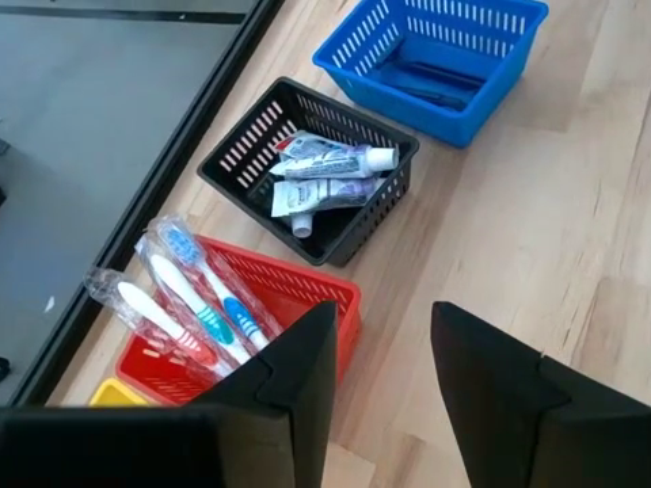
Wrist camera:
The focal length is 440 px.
Prompt: How far is the red bin at (269,305) beyond where the jaws currently end, along the gripper axis? Answer in a sentence.
Response: That'd be 21.3 cm.

Prompt: Should the hand be moved left or right to match up with the red bin at (269,305)? Tell me briefly.
Response: Left, as far as I can tell.

